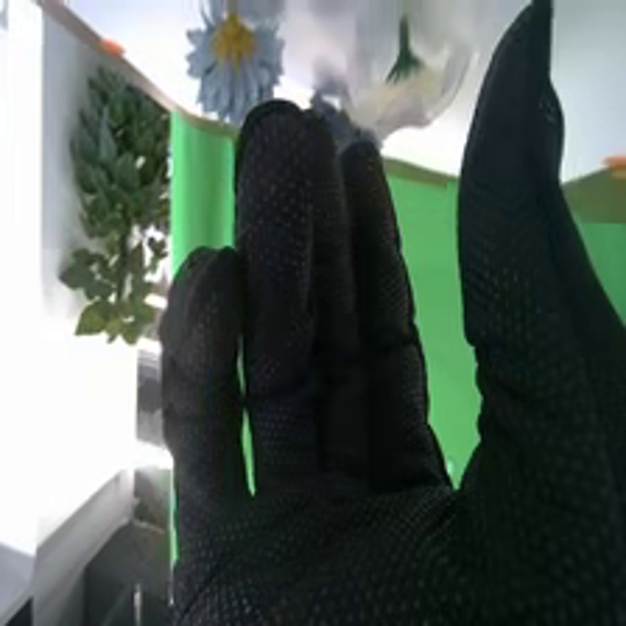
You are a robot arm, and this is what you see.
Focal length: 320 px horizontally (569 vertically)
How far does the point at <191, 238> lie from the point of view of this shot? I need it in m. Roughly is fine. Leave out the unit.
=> 1.1
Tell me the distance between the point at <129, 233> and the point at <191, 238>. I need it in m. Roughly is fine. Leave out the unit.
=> 1.3
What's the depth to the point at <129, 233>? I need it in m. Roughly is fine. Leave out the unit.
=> 2.1
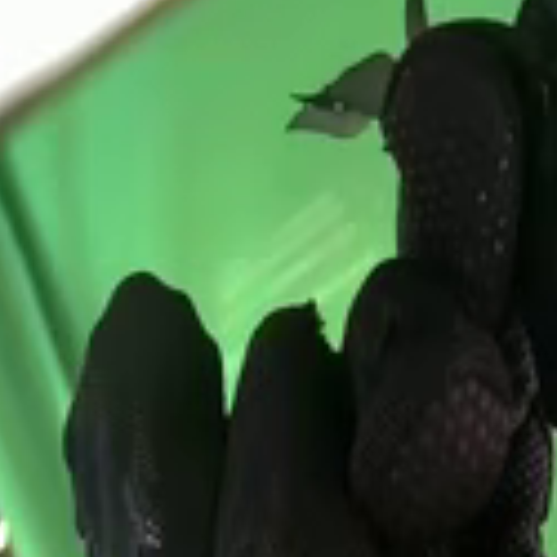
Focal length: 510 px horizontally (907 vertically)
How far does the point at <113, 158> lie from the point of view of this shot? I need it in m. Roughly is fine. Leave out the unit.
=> 1.1
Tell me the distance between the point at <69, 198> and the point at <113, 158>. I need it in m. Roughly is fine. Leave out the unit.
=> 0.1
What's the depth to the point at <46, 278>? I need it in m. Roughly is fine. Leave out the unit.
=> 1.2
